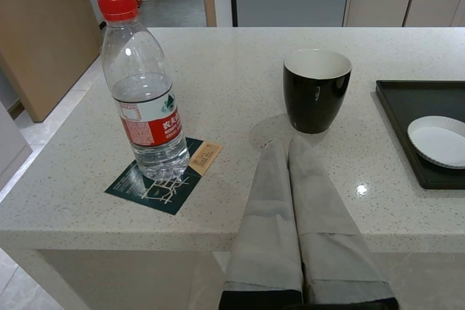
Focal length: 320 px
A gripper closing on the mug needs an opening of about 8 cm.
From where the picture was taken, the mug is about 47 cm away.
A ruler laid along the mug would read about 12 cm.
